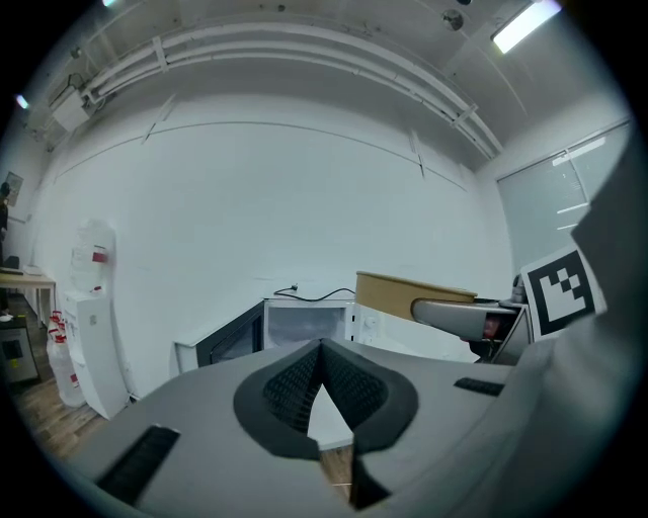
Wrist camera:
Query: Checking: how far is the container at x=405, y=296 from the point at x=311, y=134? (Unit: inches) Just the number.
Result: 54.0
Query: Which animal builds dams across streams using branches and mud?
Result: Beavers build dams from branches and mud.
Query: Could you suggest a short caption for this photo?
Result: Fisheye gripper view of a white room
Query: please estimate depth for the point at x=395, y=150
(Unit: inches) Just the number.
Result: 48.2
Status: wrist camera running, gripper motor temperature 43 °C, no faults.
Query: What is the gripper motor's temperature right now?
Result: The gripper motor is at 43 °C.
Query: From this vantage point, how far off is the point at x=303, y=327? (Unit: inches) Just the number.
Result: 30.6
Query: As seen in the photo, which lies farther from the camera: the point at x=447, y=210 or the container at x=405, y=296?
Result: point at x=447, y=210
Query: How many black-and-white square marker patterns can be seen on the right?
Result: There is one black-and-white marker on the right.
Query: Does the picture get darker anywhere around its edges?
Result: Yes, the corners are black.
